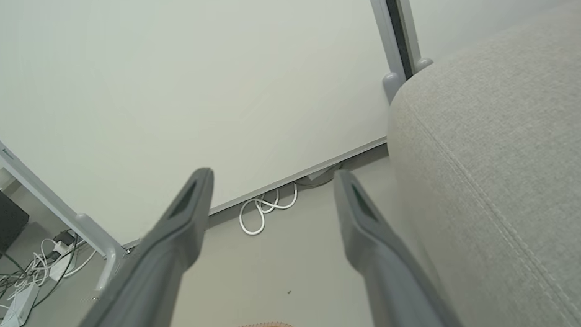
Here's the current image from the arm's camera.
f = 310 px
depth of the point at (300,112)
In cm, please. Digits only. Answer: 74.2
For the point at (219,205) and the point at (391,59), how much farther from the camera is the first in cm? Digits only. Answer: 18.3
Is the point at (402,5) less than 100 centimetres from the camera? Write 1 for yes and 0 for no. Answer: 1
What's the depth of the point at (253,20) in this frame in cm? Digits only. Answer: 61.9
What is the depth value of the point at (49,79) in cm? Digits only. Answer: 64.0
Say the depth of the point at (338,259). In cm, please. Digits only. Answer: 66.3
